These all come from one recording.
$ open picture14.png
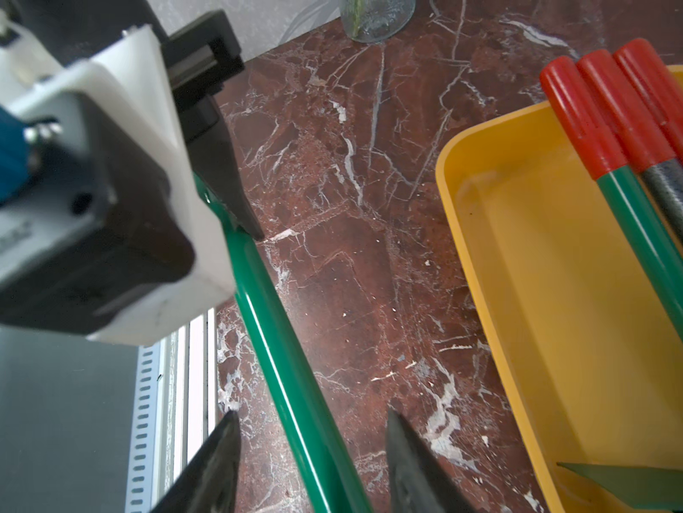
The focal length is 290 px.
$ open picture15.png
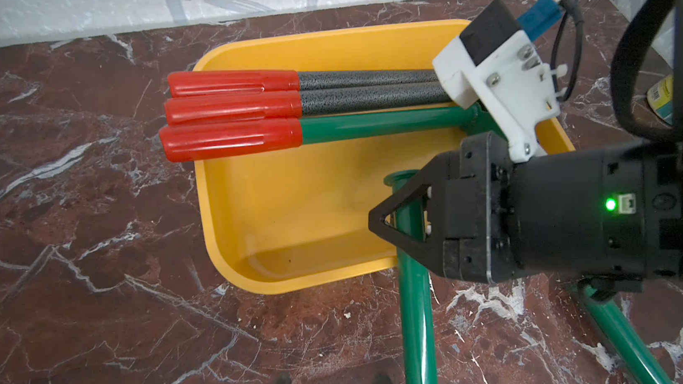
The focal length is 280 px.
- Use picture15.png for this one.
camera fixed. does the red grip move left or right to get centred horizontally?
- right
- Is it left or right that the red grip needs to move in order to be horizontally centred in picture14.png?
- left
